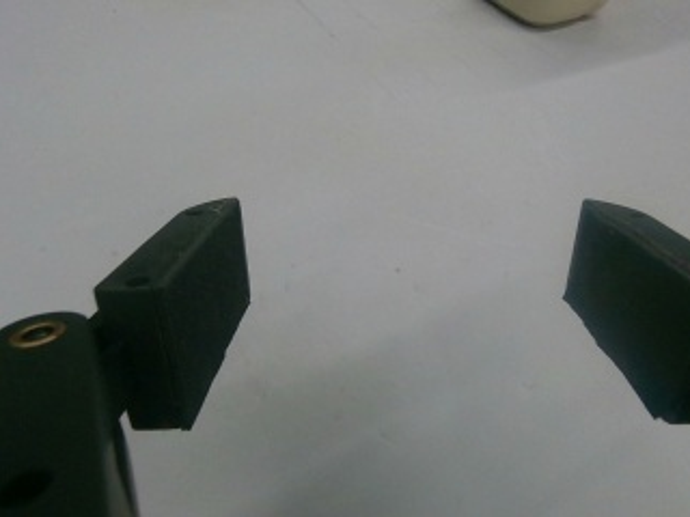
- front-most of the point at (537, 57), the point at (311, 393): The point at (311, 393)
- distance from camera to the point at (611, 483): 13 cm
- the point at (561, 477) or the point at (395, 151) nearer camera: The point at (561, 477)
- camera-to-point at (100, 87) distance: 24 cm
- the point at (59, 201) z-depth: 20 cm
